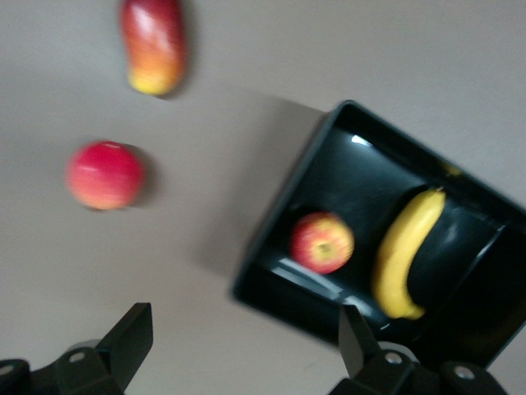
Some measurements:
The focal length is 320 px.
Starting at the middle of the photo, does the path to the banana head away from or towards the left border?
Answer: away from
Which direction, right or left, would the apple need to go to end up on the other side of the red fruit at 105,174 as seen by the camera?
Answer: left
Reading the picture downward from its upper edge, which comes last, the red fruit at 105,174 or the apple?
Answer: the apple
In image coordinates where y increases downward, which object has the bigger y value: the red fruit at 105,174 or the banana?
Answer: the banana
To set a cup down as far from the banana as possible, which side of the image should it go on, left or right?
Answer: left
